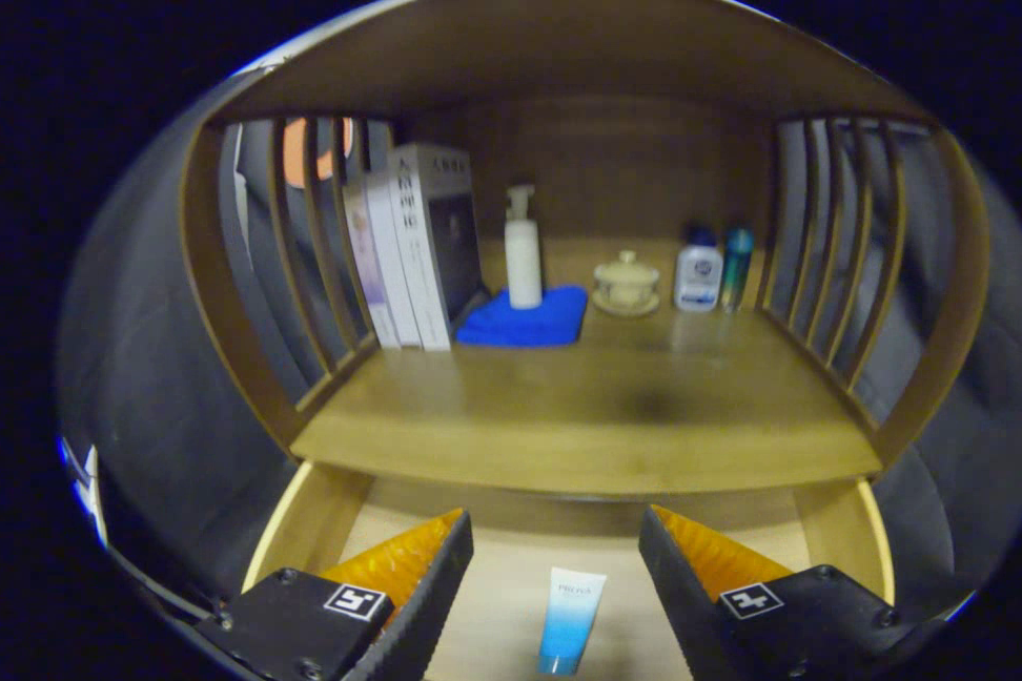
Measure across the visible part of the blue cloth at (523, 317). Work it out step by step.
Real size ≈ 14.2 cm
Edges: (463, 322), (582, 314)
Apparent size = √((582 - 463)² + (322 - 314)²) = 119 px
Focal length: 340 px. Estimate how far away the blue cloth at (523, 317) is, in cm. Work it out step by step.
Depth = focal length · real size / apparent size = 340 · 14.2 / 119 = 40.6 cm
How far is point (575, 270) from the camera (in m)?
0.475
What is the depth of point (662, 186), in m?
0.377
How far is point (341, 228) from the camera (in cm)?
28.9
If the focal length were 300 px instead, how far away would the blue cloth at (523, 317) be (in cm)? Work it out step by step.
Depth = focal length · real size / apparent size = 300 · 14.2 / 119 = 35.8 cm
